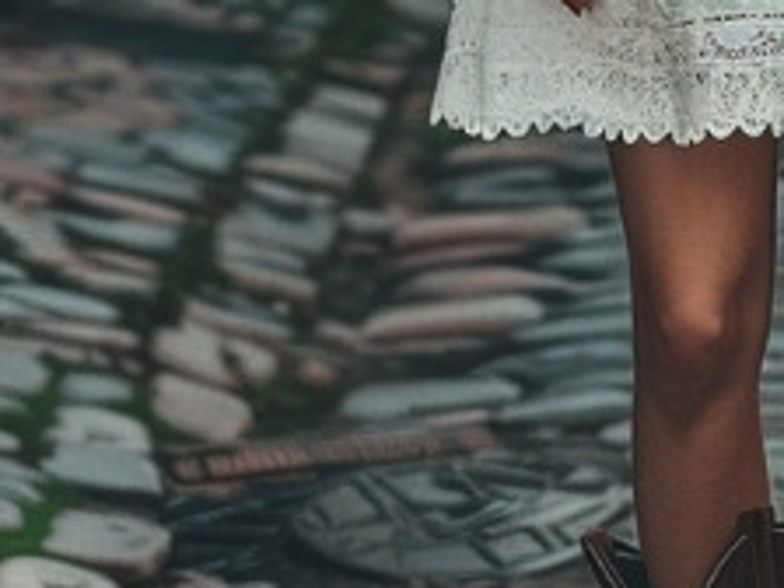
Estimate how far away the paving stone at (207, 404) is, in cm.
566.4
